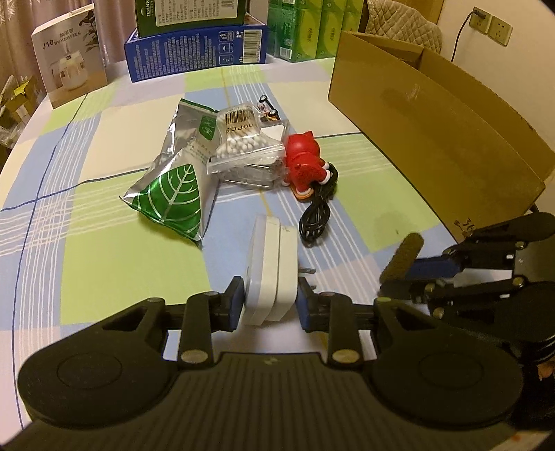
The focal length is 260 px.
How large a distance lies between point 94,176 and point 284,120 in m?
0.256

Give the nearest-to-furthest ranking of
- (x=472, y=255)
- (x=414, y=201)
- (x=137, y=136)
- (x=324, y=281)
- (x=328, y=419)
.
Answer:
(x=328, y=419)
(x=472, y=255)
(x=324, y=281)
(x=414, y=201)
(x=137, y=136)

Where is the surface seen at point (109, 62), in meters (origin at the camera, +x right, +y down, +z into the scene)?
(-0.884, -0.861, 1.021)

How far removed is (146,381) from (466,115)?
29.4 cm

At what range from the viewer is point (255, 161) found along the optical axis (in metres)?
0.240

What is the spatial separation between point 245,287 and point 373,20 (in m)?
0.793

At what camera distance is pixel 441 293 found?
133 millimetres

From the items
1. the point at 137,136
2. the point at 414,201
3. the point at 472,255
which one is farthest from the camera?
the point at 137,136

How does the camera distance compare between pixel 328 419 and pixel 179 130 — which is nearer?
pixel 328 419

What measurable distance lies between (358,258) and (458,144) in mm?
160

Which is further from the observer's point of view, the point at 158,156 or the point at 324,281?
the point at 158,156

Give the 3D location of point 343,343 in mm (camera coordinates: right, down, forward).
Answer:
(21, 36, 66)

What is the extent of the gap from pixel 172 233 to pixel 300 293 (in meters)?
0.149

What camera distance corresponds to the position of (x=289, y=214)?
25.3 cm

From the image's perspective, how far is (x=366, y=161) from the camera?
0.315 m

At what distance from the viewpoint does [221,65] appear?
45.3cm

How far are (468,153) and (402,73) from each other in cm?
12.1

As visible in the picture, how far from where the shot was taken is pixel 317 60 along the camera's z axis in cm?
52.8

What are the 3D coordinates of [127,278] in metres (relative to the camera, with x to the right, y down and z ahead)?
(-0.125, 0.051, 0.197)

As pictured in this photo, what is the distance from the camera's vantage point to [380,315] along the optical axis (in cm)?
8.3

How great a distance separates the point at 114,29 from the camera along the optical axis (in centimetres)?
90.1

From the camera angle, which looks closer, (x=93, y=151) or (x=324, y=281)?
(x=324, y=281)

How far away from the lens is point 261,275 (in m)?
0.135
